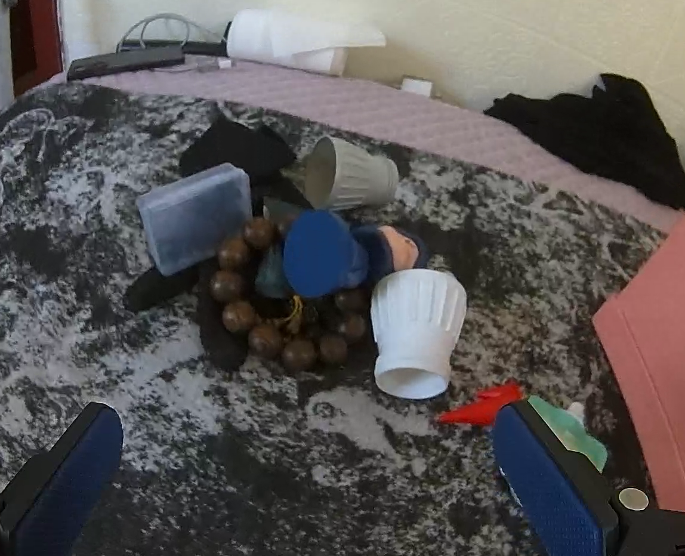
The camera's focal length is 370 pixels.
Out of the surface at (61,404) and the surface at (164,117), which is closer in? The surface at (61,404).
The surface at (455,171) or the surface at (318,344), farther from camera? The surface at (455,171).
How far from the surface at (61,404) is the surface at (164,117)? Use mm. 313 millimetres.
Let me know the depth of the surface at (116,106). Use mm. 384 millimetres.
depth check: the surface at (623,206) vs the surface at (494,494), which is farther The surface at (623,206).
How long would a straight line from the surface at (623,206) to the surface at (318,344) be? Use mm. 432 millimetres.
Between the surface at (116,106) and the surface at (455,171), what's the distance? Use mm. 375 millimetres.
